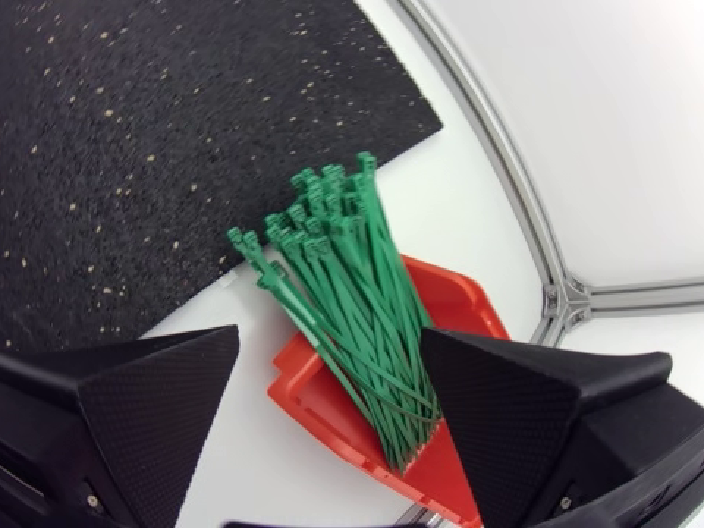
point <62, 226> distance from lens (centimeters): 18
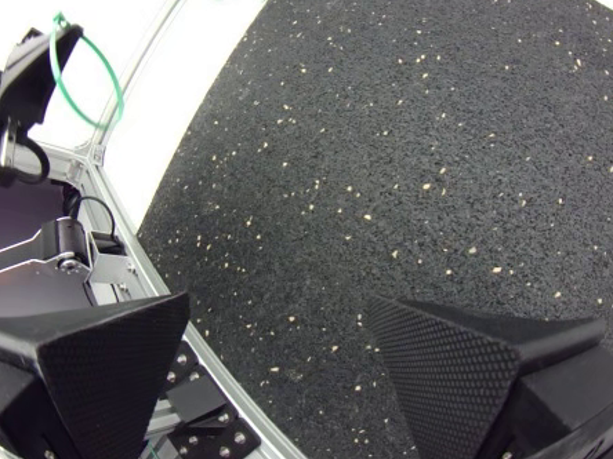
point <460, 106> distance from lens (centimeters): 24
